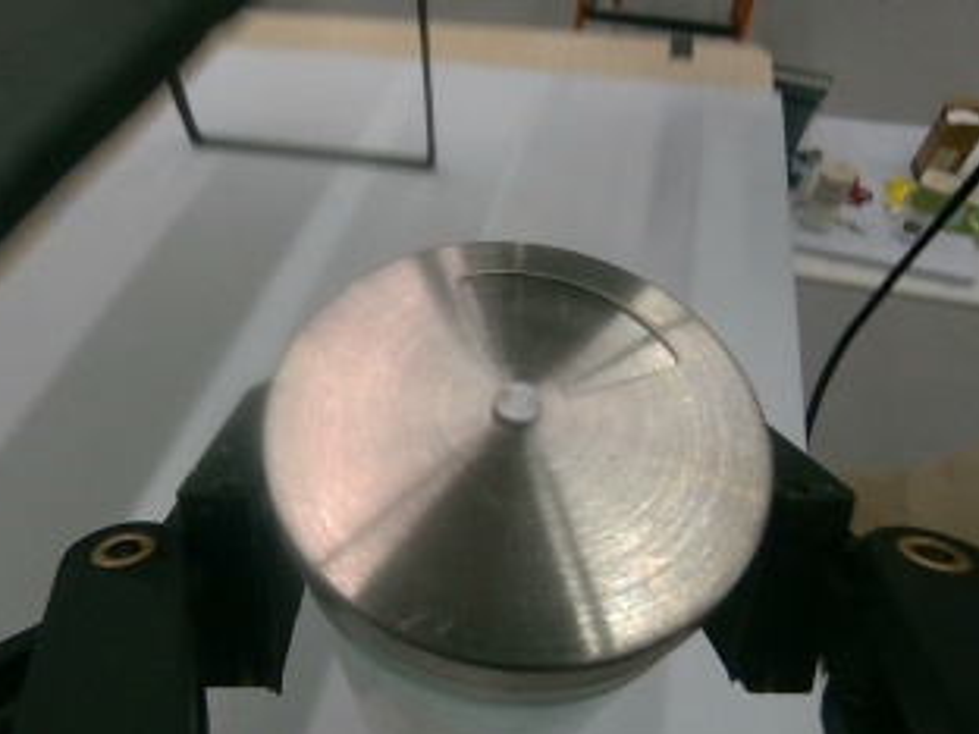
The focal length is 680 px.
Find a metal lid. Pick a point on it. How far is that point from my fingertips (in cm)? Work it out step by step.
Where the fingertips would meet: pixel (472, 422), depth: about 11.4 cm
Metal lid: pixel (519, 446), depth: about 7.4 cm
Forward = object depth - fingertip depth = 7.4 - 11.4 = -4.0 cm
Right of the fingertips: about 0.2 cm
Down from the fingertips: about 0.0 cm
Straight-line distance = sqrt(forward^2 + right^2 + down^2) = sqrt((-4.0)^2 + 0.2^2 + 0.0^2) = 4.0 cm
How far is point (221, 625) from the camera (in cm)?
7.8
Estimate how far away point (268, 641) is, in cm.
7.9
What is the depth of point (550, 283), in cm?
9.0
